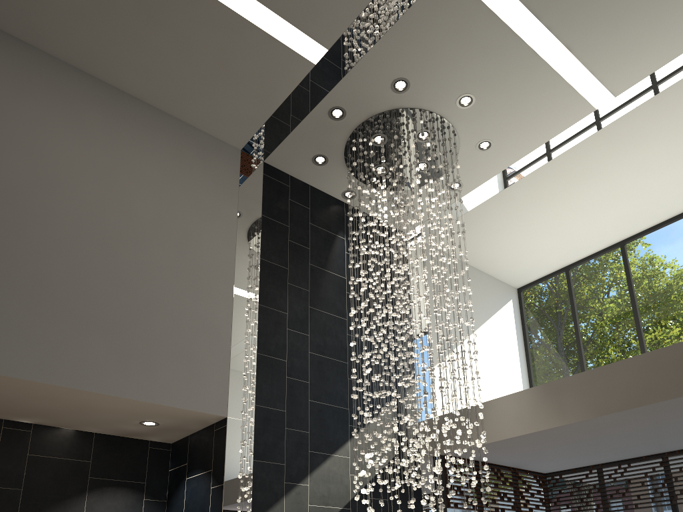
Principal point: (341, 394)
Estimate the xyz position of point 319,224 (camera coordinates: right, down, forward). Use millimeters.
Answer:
(-271, -2062, 6982)

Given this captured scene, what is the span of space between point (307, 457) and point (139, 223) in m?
2.79

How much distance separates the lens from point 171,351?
17.4 ft

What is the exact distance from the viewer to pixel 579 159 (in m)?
6.70

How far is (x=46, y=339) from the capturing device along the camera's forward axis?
15.1 feet

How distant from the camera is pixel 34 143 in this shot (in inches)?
196

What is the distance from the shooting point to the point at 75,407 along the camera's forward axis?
5.11 m

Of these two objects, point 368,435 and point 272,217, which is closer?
point 368,435

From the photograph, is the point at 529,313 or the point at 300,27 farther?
the point at 529,313

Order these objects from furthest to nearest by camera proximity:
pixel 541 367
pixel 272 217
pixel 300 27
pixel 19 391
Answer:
pixel 541 367
pixel 272 217
pixel 300 27
pixel 19 391

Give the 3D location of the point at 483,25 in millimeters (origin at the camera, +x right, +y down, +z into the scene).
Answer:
(1260, -3263, 5090)

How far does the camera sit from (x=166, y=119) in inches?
234

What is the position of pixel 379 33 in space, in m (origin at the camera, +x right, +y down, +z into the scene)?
(0.34, -3.23, 5.14)

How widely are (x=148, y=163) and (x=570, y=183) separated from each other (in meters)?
4.96

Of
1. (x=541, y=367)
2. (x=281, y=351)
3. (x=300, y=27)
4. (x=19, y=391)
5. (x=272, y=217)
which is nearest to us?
(x=19, y=391)

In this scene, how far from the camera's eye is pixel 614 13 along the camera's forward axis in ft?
16.4

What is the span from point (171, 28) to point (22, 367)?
323 cm

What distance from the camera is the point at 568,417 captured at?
5.92 metres

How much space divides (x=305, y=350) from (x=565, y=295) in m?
4.76

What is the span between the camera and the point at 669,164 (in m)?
6.81

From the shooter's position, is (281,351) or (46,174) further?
(281,351)

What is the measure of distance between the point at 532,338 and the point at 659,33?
468cm

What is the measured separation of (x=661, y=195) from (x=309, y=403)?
5.29 meters
